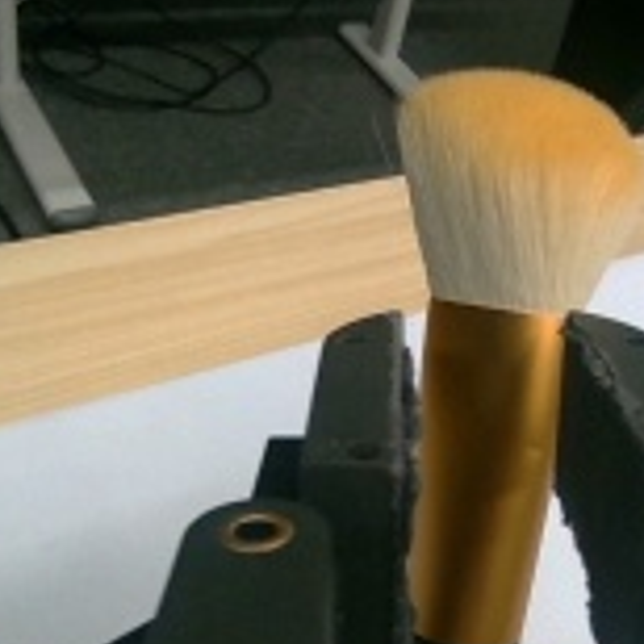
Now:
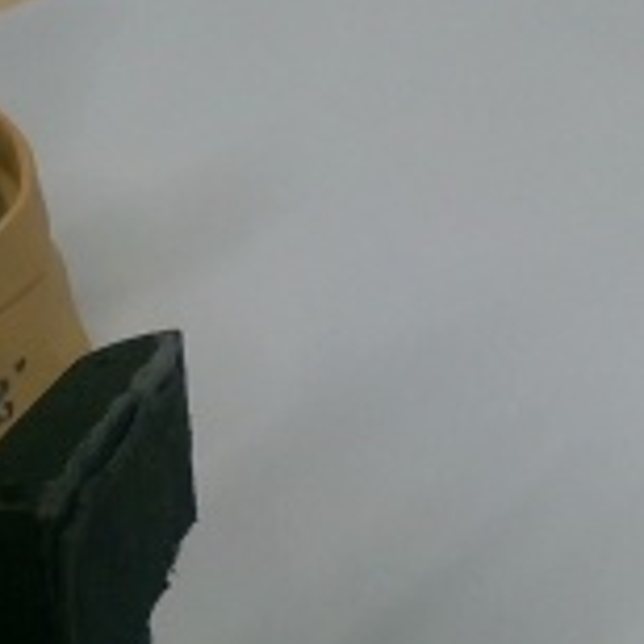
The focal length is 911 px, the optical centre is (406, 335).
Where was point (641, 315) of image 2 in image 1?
out of view
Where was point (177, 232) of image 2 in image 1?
out of view
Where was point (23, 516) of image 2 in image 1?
on the gripper
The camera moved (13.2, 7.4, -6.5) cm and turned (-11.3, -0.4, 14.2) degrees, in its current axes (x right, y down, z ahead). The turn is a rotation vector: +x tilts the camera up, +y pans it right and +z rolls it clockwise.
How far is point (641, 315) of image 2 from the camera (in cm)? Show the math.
Match in image 1: out of view, so can't triangulate
Depth: about 28.7 cm
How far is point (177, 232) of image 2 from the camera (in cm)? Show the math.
Match in image 1: out of view, so can't triangulate
Depth: about 29.4 cm
